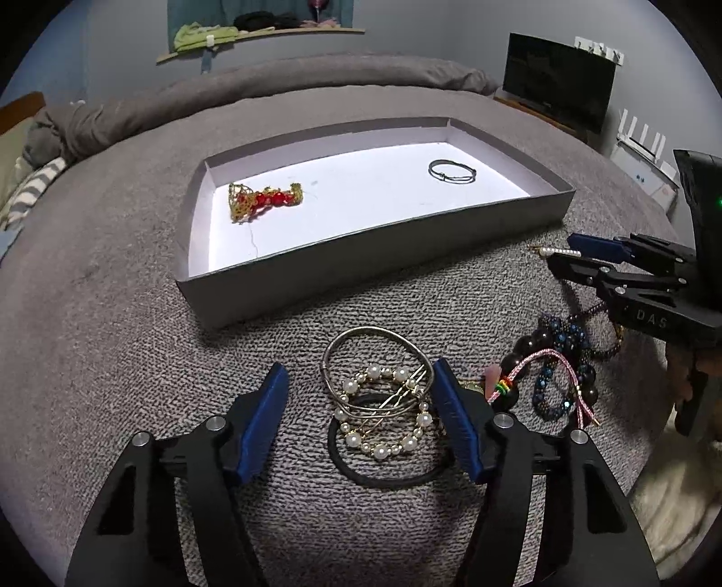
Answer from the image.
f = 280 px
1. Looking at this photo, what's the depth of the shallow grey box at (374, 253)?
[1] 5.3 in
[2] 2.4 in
1
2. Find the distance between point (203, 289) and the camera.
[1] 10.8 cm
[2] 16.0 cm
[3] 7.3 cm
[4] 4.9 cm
1
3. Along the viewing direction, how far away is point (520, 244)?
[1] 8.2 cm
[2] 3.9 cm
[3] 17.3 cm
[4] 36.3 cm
3
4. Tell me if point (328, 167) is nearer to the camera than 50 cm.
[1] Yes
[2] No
1
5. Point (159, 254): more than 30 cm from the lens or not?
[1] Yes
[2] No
2
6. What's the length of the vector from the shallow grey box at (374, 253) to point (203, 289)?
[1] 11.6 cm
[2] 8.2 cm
2
